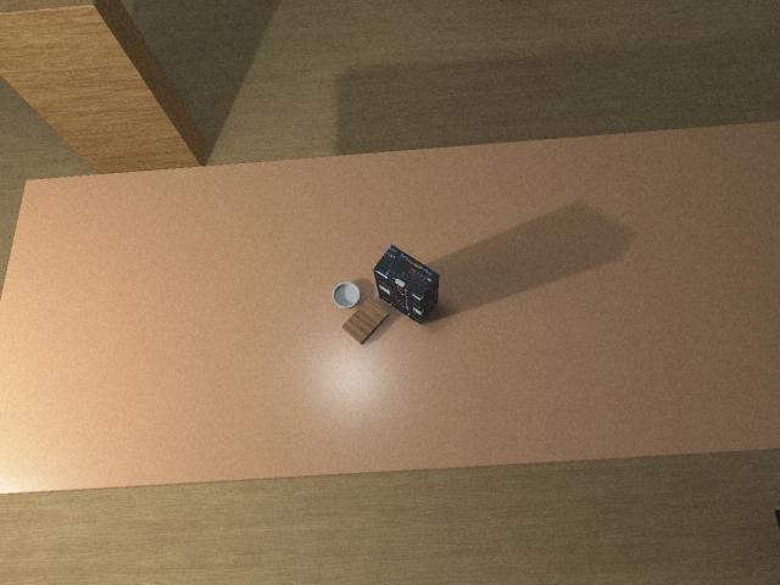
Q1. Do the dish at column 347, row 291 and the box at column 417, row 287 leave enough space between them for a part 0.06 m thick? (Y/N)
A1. N.

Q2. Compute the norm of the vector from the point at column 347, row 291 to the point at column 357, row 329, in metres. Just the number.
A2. 0.09

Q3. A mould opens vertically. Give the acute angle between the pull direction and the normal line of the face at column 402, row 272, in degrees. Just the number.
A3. 0

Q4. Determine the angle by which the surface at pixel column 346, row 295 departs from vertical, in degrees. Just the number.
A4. 90

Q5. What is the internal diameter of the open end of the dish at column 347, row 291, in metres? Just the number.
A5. 0.05

